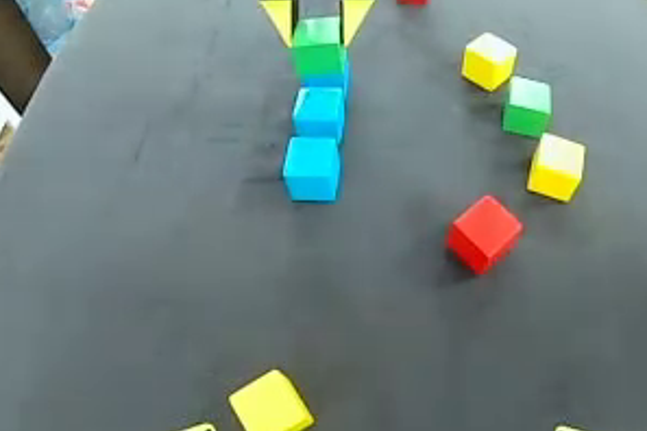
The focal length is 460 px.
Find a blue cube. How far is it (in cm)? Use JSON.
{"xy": [310, 157], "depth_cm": 28.1}
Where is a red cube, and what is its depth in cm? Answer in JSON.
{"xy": [484, 234], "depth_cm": 25.8}
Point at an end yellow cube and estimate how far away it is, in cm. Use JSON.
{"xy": [489, 59], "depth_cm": 31.4}
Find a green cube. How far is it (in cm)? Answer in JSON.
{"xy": [528, 99], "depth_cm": 29.8}
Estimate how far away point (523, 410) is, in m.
0.24
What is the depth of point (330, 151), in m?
0.28
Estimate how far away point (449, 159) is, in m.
0.31
